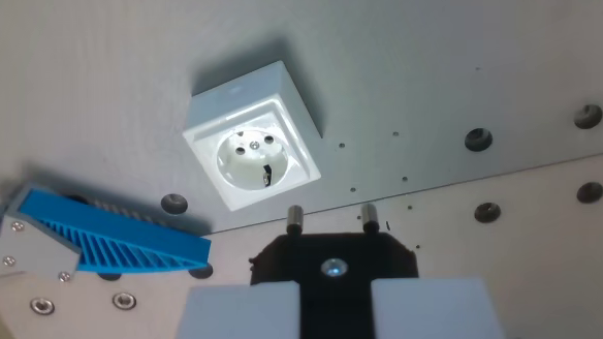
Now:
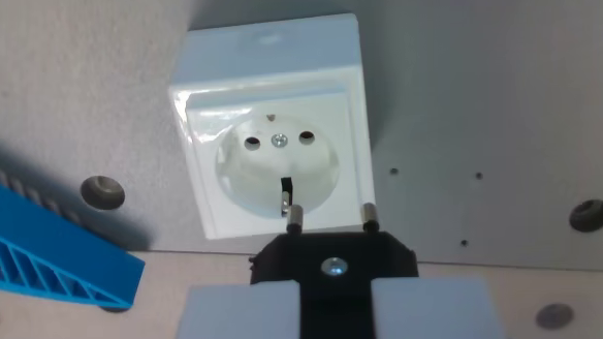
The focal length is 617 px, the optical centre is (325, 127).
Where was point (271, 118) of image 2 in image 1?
[240, 134]
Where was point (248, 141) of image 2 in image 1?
[237, 150]
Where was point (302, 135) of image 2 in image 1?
[266, 139]
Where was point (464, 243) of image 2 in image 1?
[404, 179]
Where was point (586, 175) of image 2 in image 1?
[463, 115]
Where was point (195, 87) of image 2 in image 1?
[196, 128]
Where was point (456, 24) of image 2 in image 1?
[341, 49]
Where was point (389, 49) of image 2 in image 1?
[308, 74]
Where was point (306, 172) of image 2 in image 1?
[275, 159]
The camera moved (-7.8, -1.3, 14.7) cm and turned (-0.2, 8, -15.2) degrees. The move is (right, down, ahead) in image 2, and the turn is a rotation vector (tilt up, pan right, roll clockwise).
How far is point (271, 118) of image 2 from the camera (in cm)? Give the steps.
In image 1: (240, 134)
Lens distortion: small
With the camera's turn undone = (240, 134) rotated by (0.2, -8, 15.2) degrees = (152, 97)
Parallax in x = 152 - 271 = -119 px
Pixels from centre = 152 - 325 = -173 px
Depth = (focal length * move right - pixels from centre * move ahead) / parallax = (617 * (-7.8) - (-173) * 14.7) / (-119) = (-4812.6 - (-2543.1)) / (-119) = -2269.5 / (-119) = 19.1 cm
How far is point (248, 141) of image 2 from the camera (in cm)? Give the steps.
In image 1: (237, 150)
Lens distortion: small
With the camera's turn undone = (237, 150) rotated by (0.2, -8, 15.2) degrees = (145, 112)
Parallax in x = 145 - 248 = -103 px
Pixels from centre = 145 - 325 = -180 px
Depth = (focal length * move right - pixels from centre * move ahead) / parallax = (617 * (-7.8) - (-180) * 14.7) / (-103) = (-4812.6 - (-2646)) / (-103) = -2166.6 / (-103) = 21.0 cm
